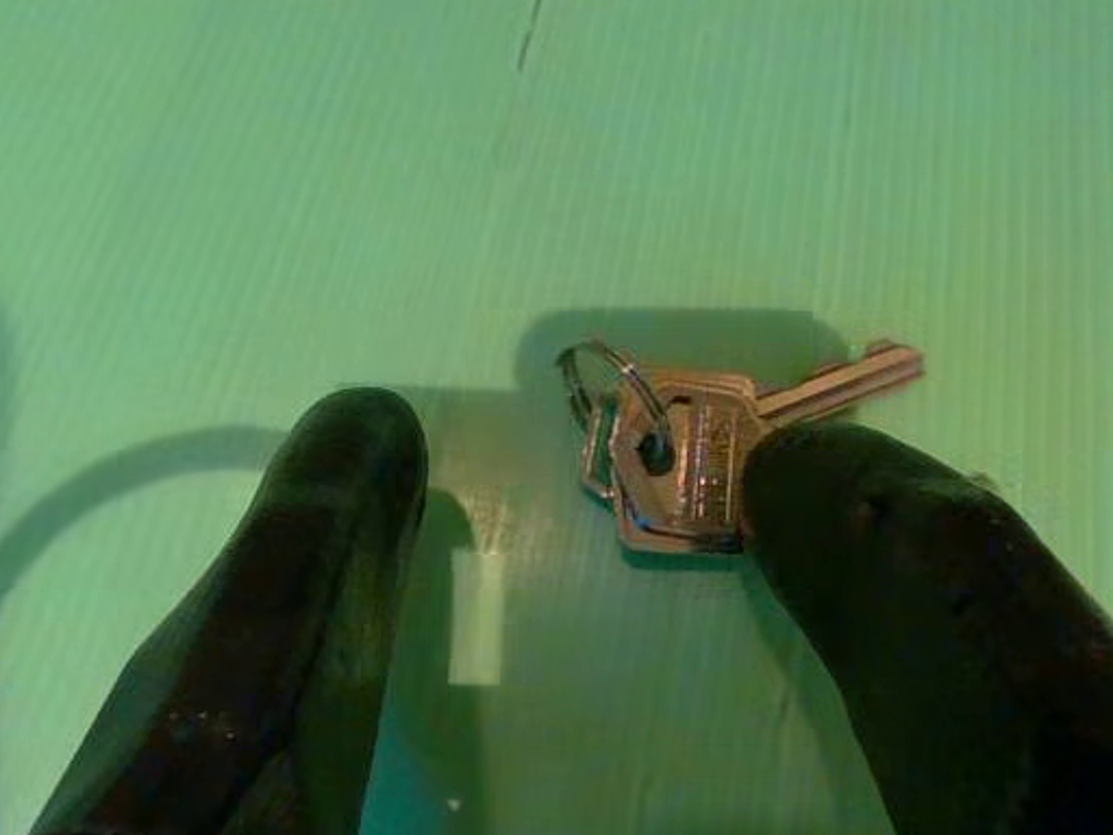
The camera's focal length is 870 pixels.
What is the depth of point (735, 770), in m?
0.099
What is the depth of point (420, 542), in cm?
11.0
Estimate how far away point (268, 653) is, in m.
0.060
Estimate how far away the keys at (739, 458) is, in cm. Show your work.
Real size ≈ 2.2 cm
Opposite edges: (738, 549), (740, 375)
Apparent size = √((740 - 738)² + (549 - 375)²) = 174 px
Distance from the camera = focal length × real size / apparent size = 870 × 2.2 / 174 = 11.0 cm
